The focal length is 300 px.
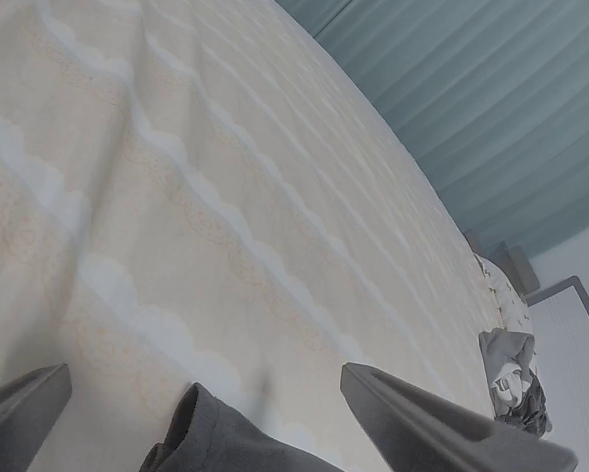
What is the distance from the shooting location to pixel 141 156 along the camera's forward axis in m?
0.132

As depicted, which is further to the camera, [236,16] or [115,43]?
[236,16]

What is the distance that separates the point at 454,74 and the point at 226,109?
153.5cm

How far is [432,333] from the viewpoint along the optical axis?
14.64 inches

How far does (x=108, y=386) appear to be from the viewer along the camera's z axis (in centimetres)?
7.9

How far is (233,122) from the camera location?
0.721 ft

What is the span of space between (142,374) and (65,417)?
0.100ft

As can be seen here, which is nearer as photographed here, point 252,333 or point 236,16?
point 252,333

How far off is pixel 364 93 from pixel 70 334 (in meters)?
1.614

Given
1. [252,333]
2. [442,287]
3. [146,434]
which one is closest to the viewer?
[146,434]

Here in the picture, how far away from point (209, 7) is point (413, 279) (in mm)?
461

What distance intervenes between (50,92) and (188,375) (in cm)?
14.7

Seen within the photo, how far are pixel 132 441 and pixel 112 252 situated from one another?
70mm

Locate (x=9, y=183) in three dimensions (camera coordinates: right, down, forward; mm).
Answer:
(-101, -19, 74)

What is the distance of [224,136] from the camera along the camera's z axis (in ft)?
0.657

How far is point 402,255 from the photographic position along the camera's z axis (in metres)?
0.400

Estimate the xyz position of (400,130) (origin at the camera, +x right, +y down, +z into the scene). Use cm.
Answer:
(56.4, -52.3, 150.8)

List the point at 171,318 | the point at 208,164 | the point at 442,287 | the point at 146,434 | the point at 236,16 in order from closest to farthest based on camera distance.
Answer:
the point at 146,434 → the point at 171,318 → the point at 208,164 → the point at 236,16 → the point at 442,287

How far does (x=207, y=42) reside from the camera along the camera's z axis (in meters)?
0.269

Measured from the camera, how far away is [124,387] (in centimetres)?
8.3

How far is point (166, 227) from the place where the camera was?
12.7cm

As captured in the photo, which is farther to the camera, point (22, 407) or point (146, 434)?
point (146, 434)

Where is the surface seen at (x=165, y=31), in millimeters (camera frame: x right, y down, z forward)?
(-103, -183, 212)
